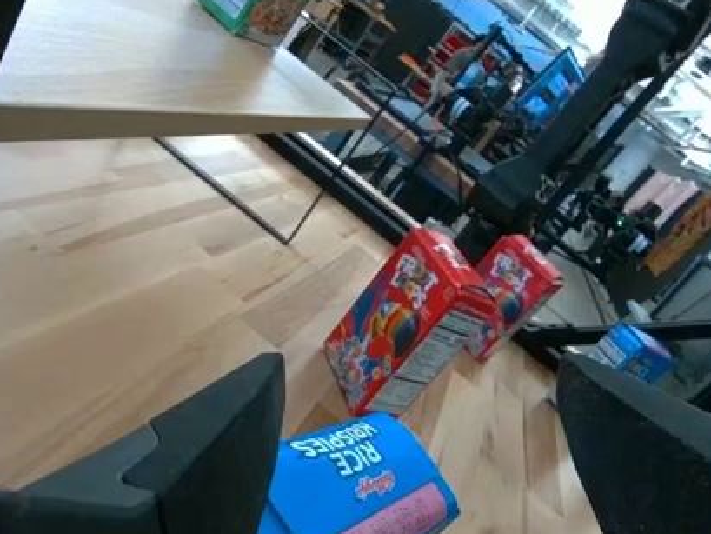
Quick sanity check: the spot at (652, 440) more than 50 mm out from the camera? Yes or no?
Yes
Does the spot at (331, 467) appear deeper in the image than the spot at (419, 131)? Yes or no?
No
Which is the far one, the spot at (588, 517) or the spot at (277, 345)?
The spot at (588, 517), it's more distant.
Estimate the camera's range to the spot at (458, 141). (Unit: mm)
Looks like 2003 mm.
